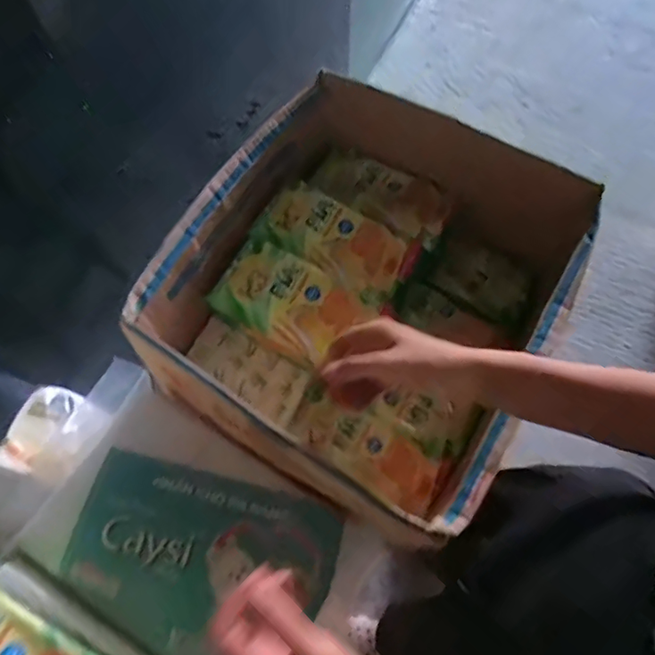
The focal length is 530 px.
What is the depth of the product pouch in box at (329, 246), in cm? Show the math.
Endpoints: (265, 207), (398, 284)
Actual size ≈ 19.9 cm
Size in the image = √((398 - 265)² + (284 - 207)²) = 154 px
Distance from the camera = focal length · actual size / size in the image = 530 · 19.9 / 154 = 68.5 cm
